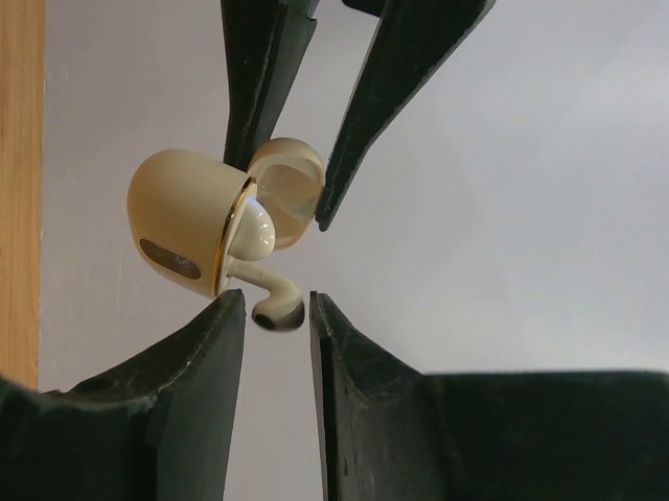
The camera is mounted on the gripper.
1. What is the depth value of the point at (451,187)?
58.9 centimetres
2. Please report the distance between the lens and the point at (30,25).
39.9 centimetres
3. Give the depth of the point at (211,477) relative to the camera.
9.4 centimetres
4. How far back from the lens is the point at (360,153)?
12.3 centimetres
